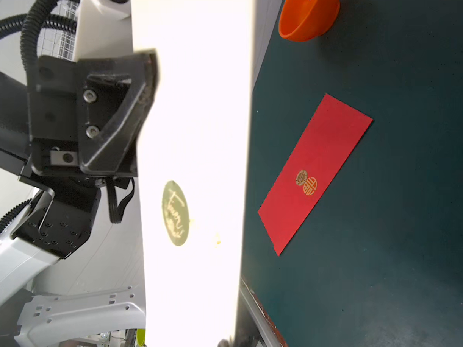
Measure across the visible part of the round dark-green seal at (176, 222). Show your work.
Actual size ≈ 3.2 cm
Edges: (170, 180), (180, 245)
Apparent size = √((180 − 170)² + (245 − 180)²) = 66 px
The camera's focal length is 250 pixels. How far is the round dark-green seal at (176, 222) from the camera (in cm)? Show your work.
Depth = focal length × actual size ÷ apparent size = 250 × 3.2 ÷ 66 = 12.1 cm
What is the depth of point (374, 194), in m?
0.280
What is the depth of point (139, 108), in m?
0.131
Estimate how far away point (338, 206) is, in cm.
31.9
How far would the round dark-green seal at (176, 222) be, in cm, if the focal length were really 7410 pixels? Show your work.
Depth = focal length × actual size ÷ apparent size = 7410 × 3.2 ÷ 66 = 359.3 cm
